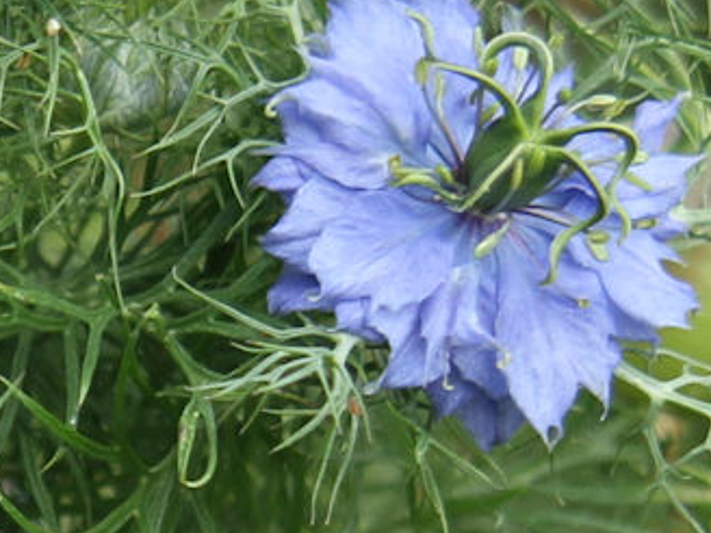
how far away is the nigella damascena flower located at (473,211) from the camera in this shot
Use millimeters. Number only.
222
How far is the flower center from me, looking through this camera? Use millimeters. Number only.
214
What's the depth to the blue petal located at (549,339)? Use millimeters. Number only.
213
